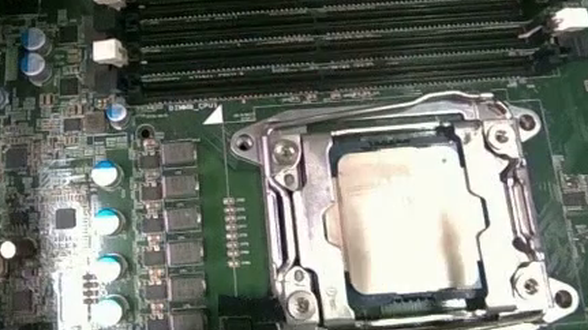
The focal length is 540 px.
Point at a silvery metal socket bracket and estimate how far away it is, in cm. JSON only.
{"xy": [399, 201], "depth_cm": 16.7}
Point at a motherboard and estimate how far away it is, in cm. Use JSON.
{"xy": [386, 160], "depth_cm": 17.0}
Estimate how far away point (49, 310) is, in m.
0.168
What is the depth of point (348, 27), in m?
0.187
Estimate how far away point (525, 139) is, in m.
0.179
